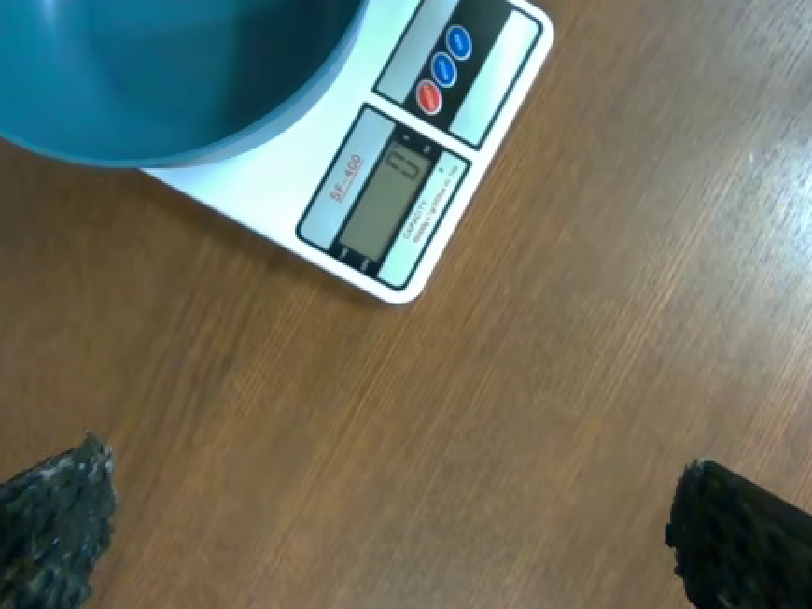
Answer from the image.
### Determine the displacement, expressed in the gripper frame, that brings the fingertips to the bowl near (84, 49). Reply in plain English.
Move 13.5 cm to the left, 4.5 cm up and 20.1 cm forward.

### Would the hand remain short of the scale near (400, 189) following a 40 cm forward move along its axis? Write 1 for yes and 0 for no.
0

